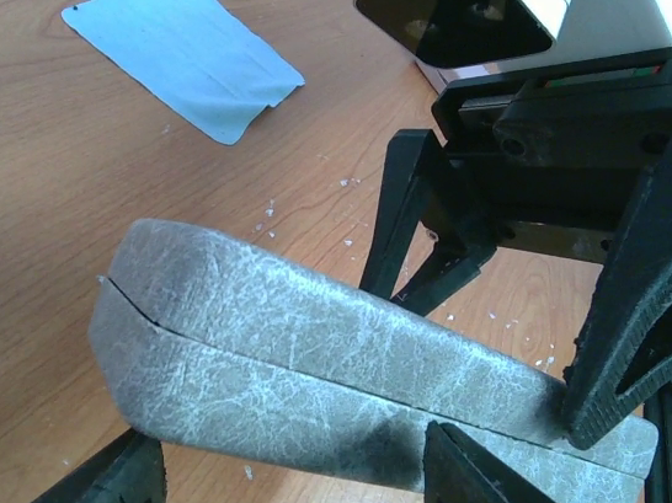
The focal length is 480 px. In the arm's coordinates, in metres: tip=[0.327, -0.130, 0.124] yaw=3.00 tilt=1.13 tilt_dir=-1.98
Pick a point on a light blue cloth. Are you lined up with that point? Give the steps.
Light blue cloth: pixel (165, 32)
Where the gripper would land if it went straight down: (293, 455)
Error right in the picture ≈ -0.042 m
Error up in the picture ≈ 0.312 m
Picture right, in the arm's axes = (cos(yaw), sin(yaw)) = (cos(3.00), sin(3.00)) = (-0.990, 0.141)
Picture up, in the arm's axes = (-sin(yaw), cos(yaw)) = (-0.141, -0.990)
Move = error right · picture right + error up · picture up = -0.042 · (-0.990, 0.141) + 0.312 · (-0.141, -0.990) = (-0.002, -0.315) m
Goal = tip + move = (0.327, -0.130) + (-0.002, -0.315) = (0.325, -0.445) m
Length of the move = √((-0.002)² + (-0.315)²) = 0.315 m
Lined up (within 0.02 m)? 0.315 ≥ 0.02, so no
